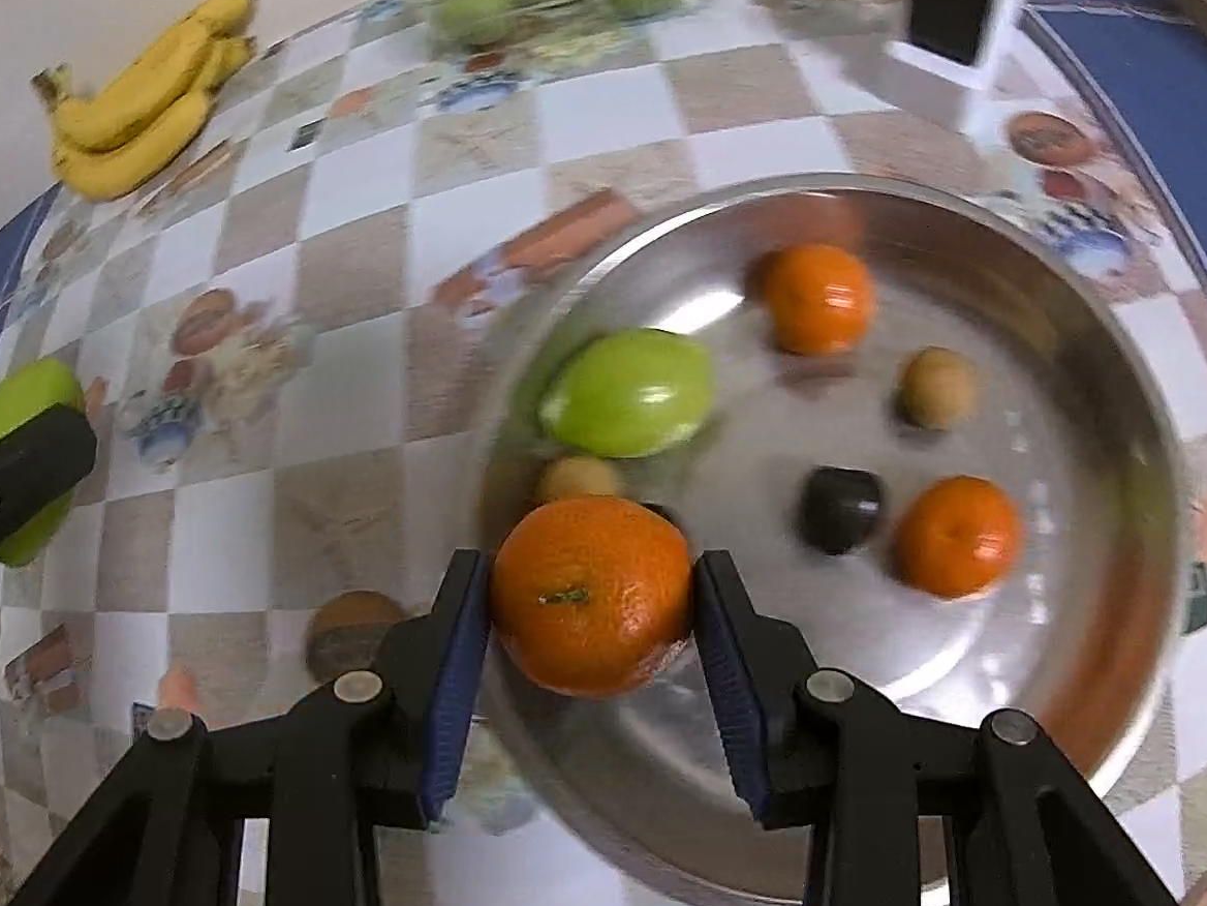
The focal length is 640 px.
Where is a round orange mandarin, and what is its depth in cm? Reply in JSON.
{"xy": [594, 593], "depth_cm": 10.4}
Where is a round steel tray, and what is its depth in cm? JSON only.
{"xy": [1054, 678], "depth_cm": 14.4}
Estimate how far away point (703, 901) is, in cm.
12.4
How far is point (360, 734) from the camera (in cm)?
6.7
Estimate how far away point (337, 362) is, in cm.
25.8
